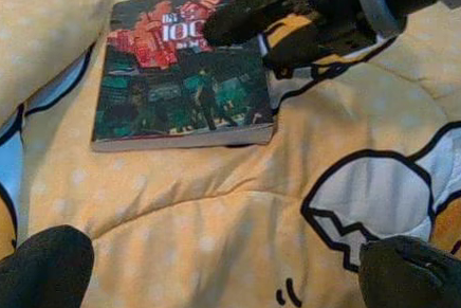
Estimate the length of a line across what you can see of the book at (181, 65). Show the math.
Physical size: about 13.0 cm
Edge pixels: (104, 69), (261, 61)
Apparent size = sqrt((261 - 104)^2 + (69 - 61)^2) = 157 px
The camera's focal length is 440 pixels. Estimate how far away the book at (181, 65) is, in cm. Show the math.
Depth = focal length * physical size / apparent size = 440 * 13.0 / 157 = 36.4 cm
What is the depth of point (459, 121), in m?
0.350
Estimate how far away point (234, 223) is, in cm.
30.3
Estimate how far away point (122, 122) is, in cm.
32.5
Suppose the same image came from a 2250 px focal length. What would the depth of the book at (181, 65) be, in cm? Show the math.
Depth = focal length * physical size / apparent size = 2250 * 13.0 / 157 = 186.3 cm
